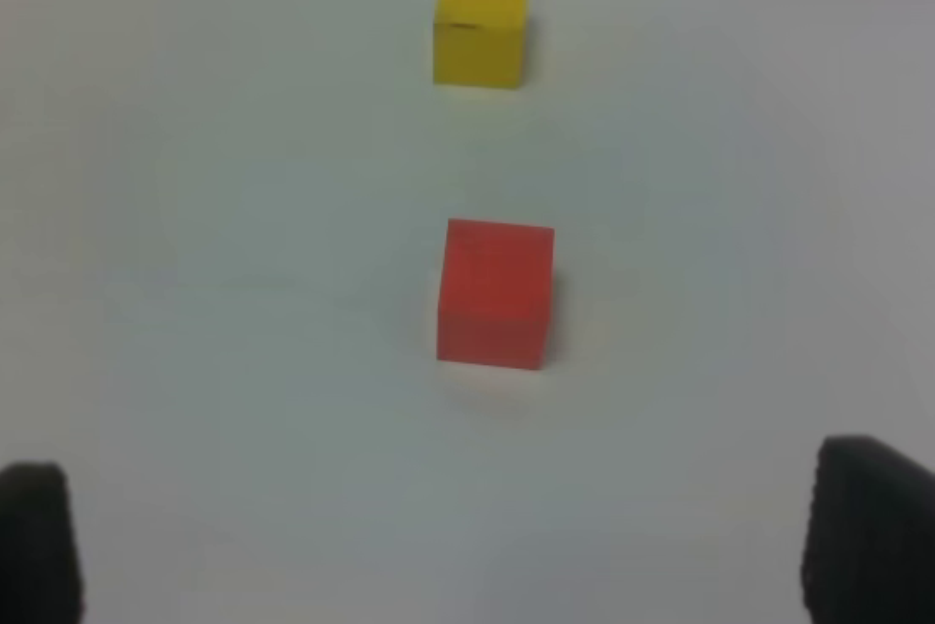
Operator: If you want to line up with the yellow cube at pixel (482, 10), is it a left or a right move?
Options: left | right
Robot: right
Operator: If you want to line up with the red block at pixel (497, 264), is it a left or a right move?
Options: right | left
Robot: right
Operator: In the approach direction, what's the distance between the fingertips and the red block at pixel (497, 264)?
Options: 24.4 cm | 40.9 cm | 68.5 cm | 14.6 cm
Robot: 24.4 cm
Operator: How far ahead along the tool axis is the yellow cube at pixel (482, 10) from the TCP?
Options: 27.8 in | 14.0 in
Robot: 14.0 in
